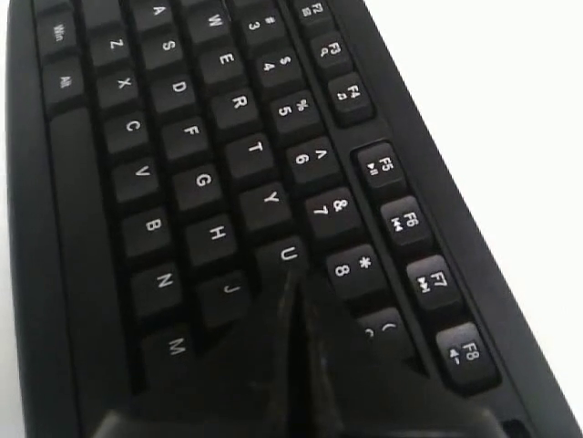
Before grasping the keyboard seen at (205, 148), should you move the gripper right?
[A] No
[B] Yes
A
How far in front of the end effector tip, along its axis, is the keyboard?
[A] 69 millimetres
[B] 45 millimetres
B
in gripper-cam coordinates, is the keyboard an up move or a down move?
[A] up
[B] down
A
